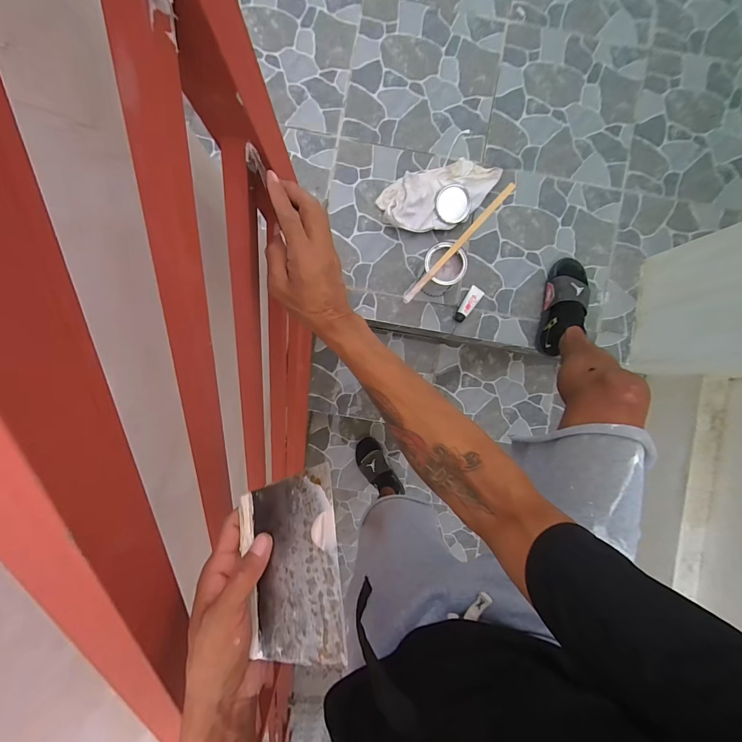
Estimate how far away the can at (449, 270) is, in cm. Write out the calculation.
Edge pixels: (441, 241), (441, 294)
Physical size ≈ 13.5 cm
Size in the image = 294 − 241 = 53 px
Focal length ≈ 340 px
Distance from the camera = focal length × physical size / size in the image = 340 × 13.5 / 53 = 86.6 cm
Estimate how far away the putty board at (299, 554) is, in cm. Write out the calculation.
Edge pixels: (287, 477), (305, 667)
Physical size ≈ 15.6 cm
Size in the image = √((305 − 287)² + (667 − 477)²) = 191 px
Distance from the camera = focal length × physical size / size in the image = 340 × 15.6 / 191 = 27.8 cm
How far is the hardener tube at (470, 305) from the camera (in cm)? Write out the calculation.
Edge pixels: (479, 288), (455, 321)
Physical size ≈ 11.1 cm
Size in the image = √((479 − 455)² + (321 − 288)²) = 41 px
Distance from the camera = focal length × physical size / size in the image = 340 × 11.1 / 41 = 92.0 cm
